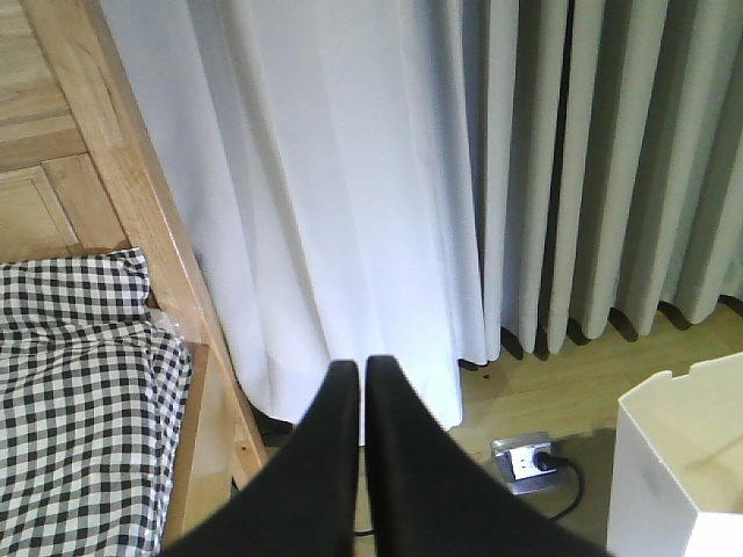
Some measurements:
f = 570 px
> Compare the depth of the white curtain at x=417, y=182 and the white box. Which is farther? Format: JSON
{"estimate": "white curtain"}
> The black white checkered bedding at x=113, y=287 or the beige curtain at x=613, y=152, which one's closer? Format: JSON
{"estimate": "black white checkered bedding"}
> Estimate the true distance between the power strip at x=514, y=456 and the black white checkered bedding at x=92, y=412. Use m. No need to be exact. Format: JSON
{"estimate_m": 0.81}
